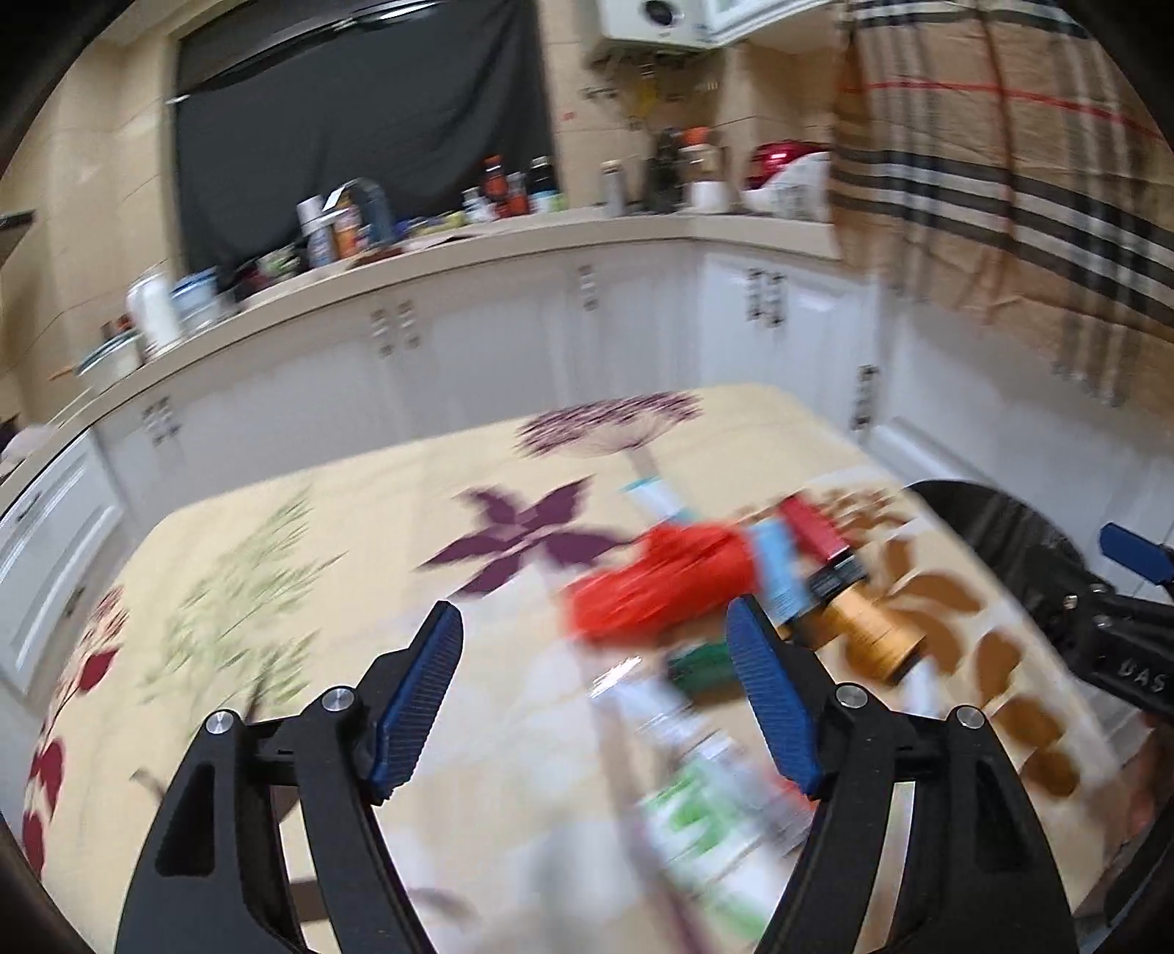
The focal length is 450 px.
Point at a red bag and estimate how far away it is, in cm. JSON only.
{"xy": [690, 571], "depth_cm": 20.0}
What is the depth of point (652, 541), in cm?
20.6
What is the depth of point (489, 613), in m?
0.239
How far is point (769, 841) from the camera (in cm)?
11.1
